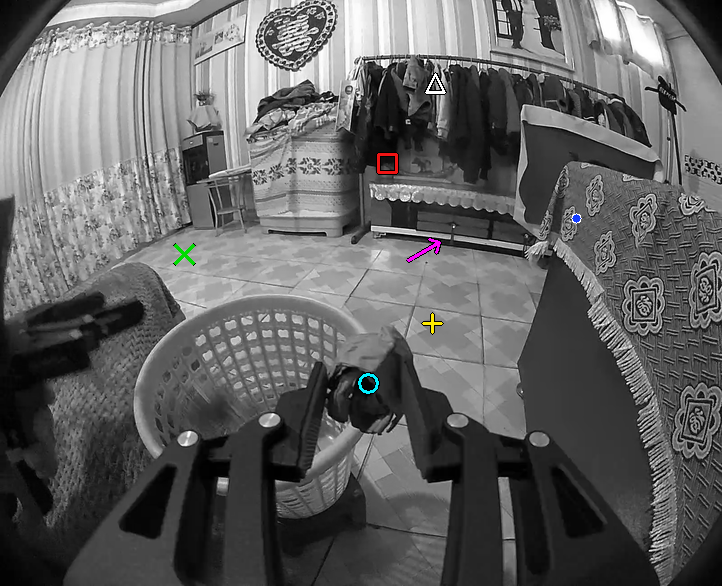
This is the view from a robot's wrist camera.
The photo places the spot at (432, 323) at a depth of 1.1 m.
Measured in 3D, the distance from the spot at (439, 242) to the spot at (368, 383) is 1.9 m.
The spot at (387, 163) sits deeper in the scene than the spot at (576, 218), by 1.4 m.
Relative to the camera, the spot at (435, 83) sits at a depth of 1.3 m.
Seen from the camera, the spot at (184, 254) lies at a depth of 1.9 m.
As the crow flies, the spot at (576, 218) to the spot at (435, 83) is 1.4 m.
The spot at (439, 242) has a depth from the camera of 1.9 m.
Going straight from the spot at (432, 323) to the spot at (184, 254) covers 2.0 m.
